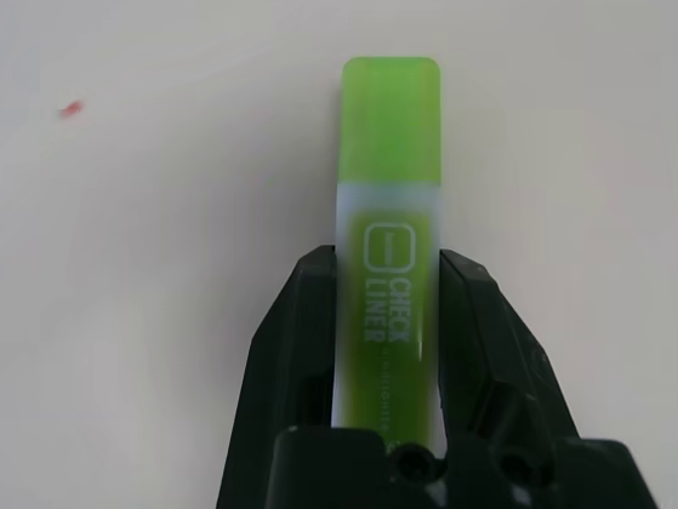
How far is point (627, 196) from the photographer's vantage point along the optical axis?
0.422 feet

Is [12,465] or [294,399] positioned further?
[12,465]

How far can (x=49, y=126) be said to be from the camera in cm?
14.5

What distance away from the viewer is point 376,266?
0.348 feet

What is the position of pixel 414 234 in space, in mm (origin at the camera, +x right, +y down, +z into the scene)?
(17, -5, 106)

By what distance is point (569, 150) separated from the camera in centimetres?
13.1

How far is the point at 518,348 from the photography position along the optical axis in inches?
3.27

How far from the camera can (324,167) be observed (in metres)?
0.135

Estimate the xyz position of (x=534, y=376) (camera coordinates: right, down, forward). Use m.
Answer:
(0.032, 0.020, 0.079)

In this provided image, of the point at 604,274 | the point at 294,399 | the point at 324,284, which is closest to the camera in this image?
the point at 294,399

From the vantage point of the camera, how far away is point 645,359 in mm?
125

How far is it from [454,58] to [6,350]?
15.3cm

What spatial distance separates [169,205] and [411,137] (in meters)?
0.074

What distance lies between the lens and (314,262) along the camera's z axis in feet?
0.340

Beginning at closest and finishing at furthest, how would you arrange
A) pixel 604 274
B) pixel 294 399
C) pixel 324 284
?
pixel 294 399, pixel 324 284, pixel 604 274

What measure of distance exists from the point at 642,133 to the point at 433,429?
9.9cm

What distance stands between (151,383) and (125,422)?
0.013m

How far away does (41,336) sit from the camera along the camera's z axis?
13.6 cm

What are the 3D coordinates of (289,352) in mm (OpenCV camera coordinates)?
(-8, 16, 81)

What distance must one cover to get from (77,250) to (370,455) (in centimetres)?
11.4

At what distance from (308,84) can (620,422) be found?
4.96 inches

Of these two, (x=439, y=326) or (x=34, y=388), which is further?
(x=34, y=388)
